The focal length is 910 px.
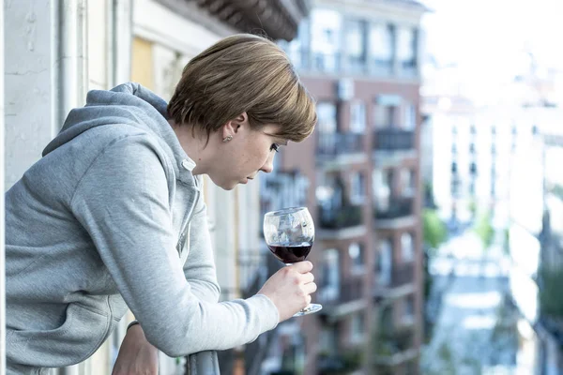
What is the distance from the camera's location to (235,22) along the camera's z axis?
7.05 m

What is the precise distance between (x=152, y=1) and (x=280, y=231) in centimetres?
321

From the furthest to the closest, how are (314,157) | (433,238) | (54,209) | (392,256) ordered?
(433,238) > (392,256) > (314,157) > (54,209)

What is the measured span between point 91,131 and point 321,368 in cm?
1909

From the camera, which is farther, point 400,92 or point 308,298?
point 400,92

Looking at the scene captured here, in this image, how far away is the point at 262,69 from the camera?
143cm

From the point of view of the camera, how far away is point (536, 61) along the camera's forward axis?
5159 cm

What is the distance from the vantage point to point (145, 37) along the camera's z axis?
4617 mm

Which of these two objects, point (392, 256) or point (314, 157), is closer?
point (314, 157)

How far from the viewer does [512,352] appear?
117 feet

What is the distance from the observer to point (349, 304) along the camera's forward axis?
20453 millimetres

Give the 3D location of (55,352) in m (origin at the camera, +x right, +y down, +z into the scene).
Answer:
(-0.35, 0.26, 1.42)

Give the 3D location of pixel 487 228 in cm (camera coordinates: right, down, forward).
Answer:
(1201, 238, 5306)

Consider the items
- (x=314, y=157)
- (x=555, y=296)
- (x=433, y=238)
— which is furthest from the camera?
(x=433, y=238)

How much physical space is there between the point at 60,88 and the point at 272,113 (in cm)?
81

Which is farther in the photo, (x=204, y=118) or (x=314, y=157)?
(x=314, y=157)

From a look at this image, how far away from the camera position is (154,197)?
129 cm

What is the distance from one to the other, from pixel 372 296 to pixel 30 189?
20733 millimetres

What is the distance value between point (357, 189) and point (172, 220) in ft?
66.4

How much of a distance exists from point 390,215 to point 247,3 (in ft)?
52.9

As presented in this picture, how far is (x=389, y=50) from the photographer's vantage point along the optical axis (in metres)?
22.3

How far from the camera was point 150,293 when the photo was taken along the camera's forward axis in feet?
4.22

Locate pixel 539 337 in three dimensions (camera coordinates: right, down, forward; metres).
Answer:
(9.40, 5.46, 33.19)
